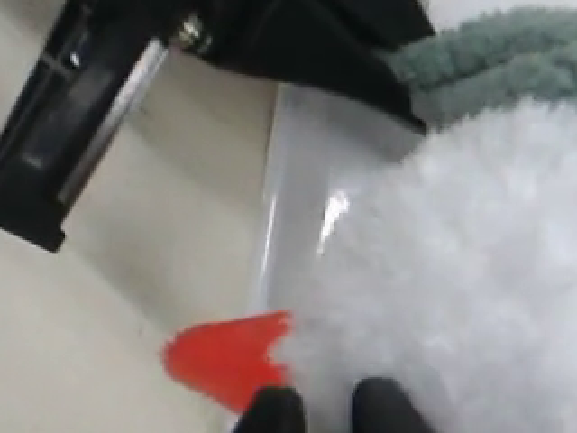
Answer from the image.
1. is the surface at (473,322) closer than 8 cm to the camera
Nope.
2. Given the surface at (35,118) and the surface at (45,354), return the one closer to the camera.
The surface at (35,118).
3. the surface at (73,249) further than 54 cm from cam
Nope.
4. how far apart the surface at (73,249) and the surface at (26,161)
10.7 cm.
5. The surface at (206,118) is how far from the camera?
29.0 cm.
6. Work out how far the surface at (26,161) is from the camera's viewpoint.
18.4 cm.
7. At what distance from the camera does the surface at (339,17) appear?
20.8 cm.
